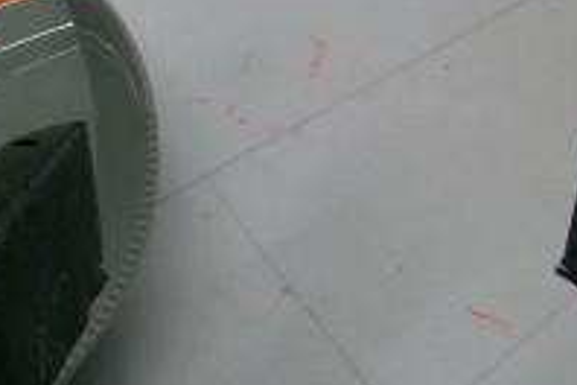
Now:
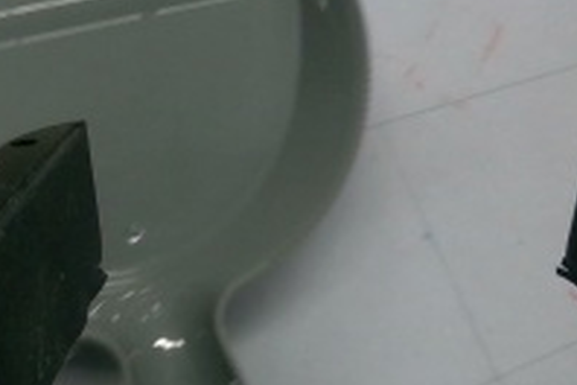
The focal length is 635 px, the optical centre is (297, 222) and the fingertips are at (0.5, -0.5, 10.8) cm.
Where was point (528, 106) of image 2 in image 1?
[373, 115]
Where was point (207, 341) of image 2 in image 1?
out of view
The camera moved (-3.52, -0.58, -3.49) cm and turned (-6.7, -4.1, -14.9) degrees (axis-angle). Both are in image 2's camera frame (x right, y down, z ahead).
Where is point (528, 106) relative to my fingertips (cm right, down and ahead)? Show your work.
In image 1: (373, 115)
Lens distortion: small
Without the rotation = (373, 115) rotated by (6.7, 4.1, 14.9) degrees = (458, 66)
Parallax in x = 458 - 528 = -70 px
Pixels from centre = 458 - 297 = 161 px
Depth = (focal length * move right - pixels from centre * move ahead) / parallax = (635 * (-3.52) - 161 * (-3.49)) / (-70) = (-2235.2 - (-561.89)) / (-70) = -1673.31 / (-70) = 23.9 cm
Right of the camera = (x - centre x) * depth / focal length = (528 - 297) * 23.9 / 635 = 8.7 cm
Down from the camera = (y - centre y) * depth / focal length = (106 - 222) * 23.9 / 635 = -4.4 cm
Offset = (right, down, depth) - fingertips = (8.7, -4.4, 23.9) - (0.5, -0.5, 10.8) = (8.2, -3.9, 13.1) cm
If I closed now, would that point be between the fingertips? no
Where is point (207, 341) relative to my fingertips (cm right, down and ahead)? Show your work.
In image 1: out of view, so can't triangulate
Depth: about 15.8 cm
Right of the camera = (x - centre x) * depth / focal length = (207 - 297) * 15.8 / 635 = -2.2 cm
Down from the camera = (y - centre y) * depth / focal length = (341 - 222) * 15.8 / 635 = 3.0 cm
Offset = (right, down, depth) - fingertips = (-2.2, 3.0, 15.8) - (0.5, -0.5, 10.8) = (-2.7, 3.5, 5.0) cm
If I closed now, would that point be between the fingertips? no
